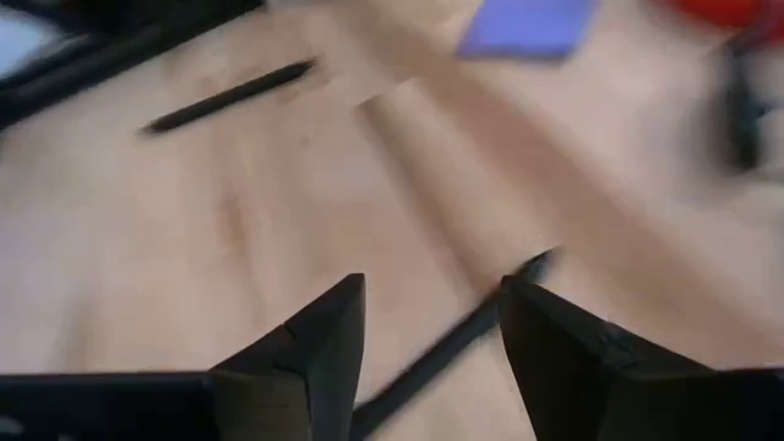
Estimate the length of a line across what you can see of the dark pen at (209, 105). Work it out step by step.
Actual span ≈ 14.9 cm
Edges: (145, 131), (313, 64)
Apparent span = √((313 − 145)² + (131 − 64)²) = 181 px
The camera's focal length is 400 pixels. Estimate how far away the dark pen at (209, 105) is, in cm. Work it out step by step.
Depth = focal length × actual span ÷ apparent span = 400 × 14.9 ÷ 181 = 32.9 cm
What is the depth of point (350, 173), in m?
0.236
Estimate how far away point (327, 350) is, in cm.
6.6
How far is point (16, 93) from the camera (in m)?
0.386
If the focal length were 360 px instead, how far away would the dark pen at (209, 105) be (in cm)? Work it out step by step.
Depth = focal length × actual span ÷ apparent span = 360 × 14.9 ÷ 181 = 29.6 cm
